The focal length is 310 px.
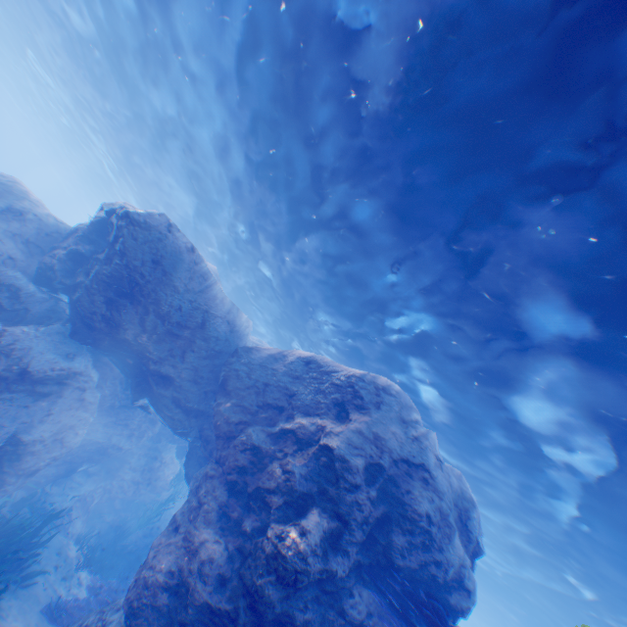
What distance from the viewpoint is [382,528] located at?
6371mm

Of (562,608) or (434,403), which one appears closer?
(434,403)

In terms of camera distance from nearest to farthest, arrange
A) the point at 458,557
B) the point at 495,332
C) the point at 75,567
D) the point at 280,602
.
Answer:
the point at 280,602, the point at 458,557, the point at 495,332, the point at 75,567

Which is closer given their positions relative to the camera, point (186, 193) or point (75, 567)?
point (75, 567)

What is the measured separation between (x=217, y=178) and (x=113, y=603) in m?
14.7

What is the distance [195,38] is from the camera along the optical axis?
9.84 meters

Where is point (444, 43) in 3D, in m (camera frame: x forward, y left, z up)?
(5.44, -2.27, 4.68)

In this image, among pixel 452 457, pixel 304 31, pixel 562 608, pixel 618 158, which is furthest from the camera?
pixel 562 608

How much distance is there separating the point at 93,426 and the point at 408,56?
13532mm

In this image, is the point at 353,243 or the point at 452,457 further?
the point at 452,457

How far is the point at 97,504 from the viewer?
1325 cm

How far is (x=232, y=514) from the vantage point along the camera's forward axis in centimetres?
693

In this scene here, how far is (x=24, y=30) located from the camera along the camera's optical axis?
70.7ft

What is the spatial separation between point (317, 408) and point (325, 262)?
613 centimetres

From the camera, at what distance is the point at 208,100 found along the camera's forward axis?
11.3m

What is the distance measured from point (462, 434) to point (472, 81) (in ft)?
38.8

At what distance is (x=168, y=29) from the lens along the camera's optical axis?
10547 mm

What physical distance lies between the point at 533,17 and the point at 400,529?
885cm

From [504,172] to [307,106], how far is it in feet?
17.4

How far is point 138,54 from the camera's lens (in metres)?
12.8

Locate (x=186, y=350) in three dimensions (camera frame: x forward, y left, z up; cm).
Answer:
(891, 360, -104)

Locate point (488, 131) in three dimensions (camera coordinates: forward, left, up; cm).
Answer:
(575, -321, 334)

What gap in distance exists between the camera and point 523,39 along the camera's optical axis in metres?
4.72
